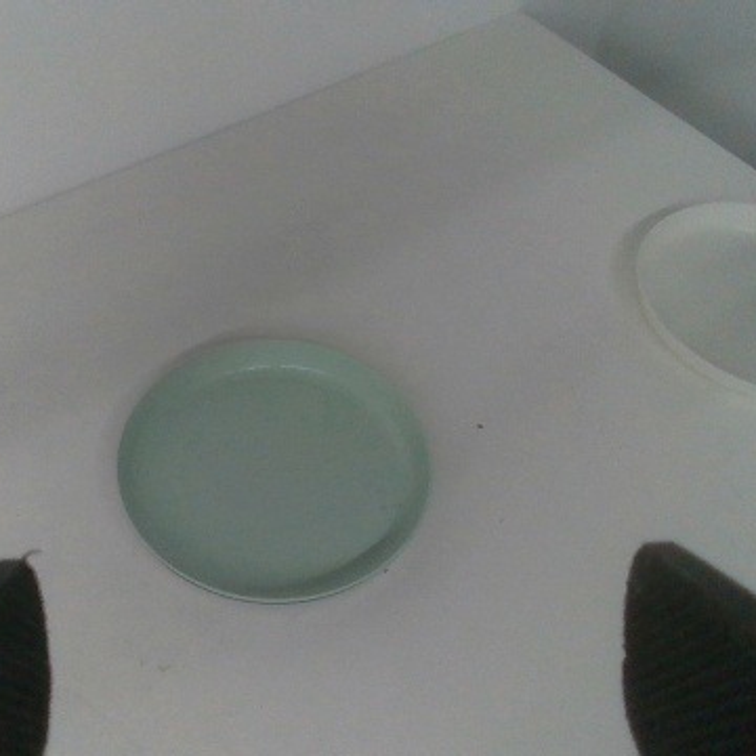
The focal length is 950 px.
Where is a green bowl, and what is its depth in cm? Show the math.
Position in the image: (271, 463)
Edges: (118, 471), (427, 471)
Size in pixels = 427 − 118 = 309 px
Real size ≈ 18.8 cm
Depth = focal length × real size ÷ size in pixels = 950 × 18.8 ÷ 309 = 57.8 cm
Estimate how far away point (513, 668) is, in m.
0.52
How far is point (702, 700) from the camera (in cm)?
9.8
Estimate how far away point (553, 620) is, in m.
0.54
